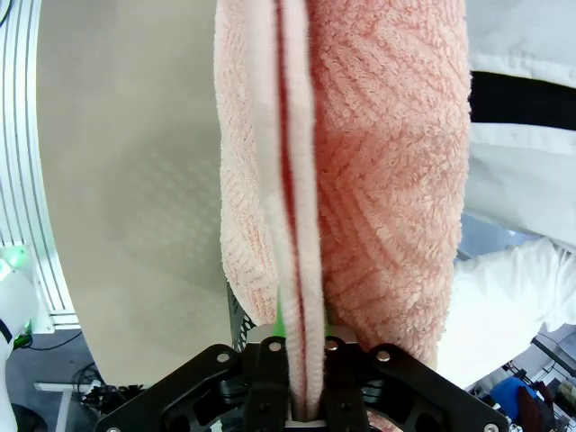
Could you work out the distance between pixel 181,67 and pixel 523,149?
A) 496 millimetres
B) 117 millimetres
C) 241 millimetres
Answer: A
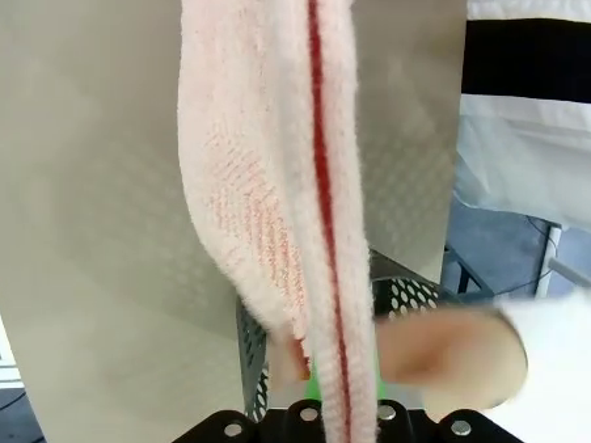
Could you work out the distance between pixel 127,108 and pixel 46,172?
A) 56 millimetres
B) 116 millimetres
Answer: B
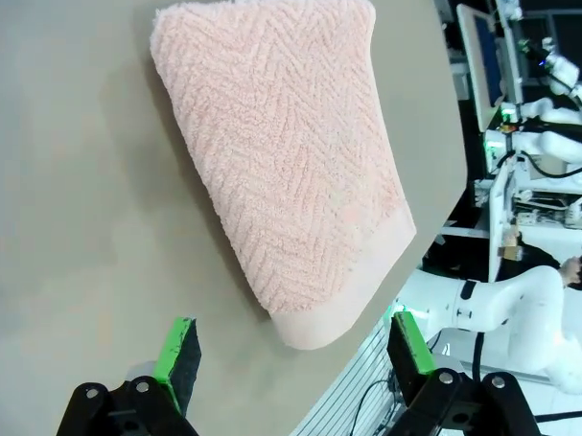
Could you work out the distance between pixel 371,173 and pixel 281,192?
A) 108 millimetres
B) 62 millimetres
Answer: A
